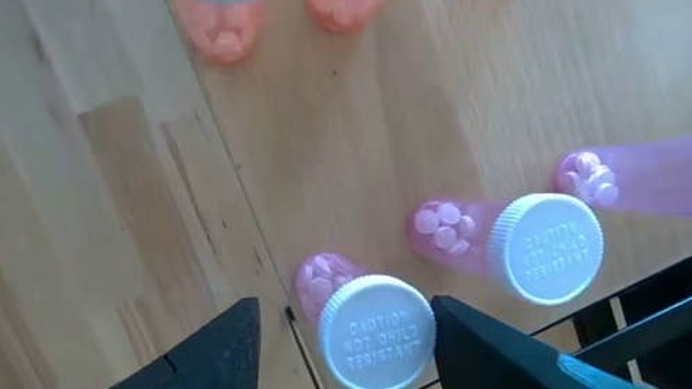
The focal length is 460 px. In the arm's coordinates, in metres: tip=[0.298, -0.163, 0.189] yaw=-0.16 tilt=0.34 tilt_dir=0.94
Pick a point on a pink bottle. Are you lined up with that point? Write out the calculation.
Pink bottle: pixel (373, 332)
Going straight down, the gripper lands at: (353, 313)
Offset right in the image ~ 0.002 m
Offset up in the image ~ -0.002 m
Image right, in the arm's axes = (cos(yaw), sin(yaw)) = (cos(-0.16), sin(-0.16)) = (0.987, -0.159)
Image up, in the arm's axes = (-sin(yaw), cos(yaw)) = (0.159, 0.987)
Move = offset right * image right + offset up * image up = 0.002 * (0.987, -0.159) + (-0.002) * (0.159, 0.987) = (0.002, -0.002) m
Target = tip + move = (0.298, -0.163) + (0.002, -0.002) = (0.300, -0.165) m
Distance to move = sqrt(0.002**2 + (-0.002)**2) = 0.003 m
Lined up (within 0.02 m)? 0.003 < 0.02, so yes
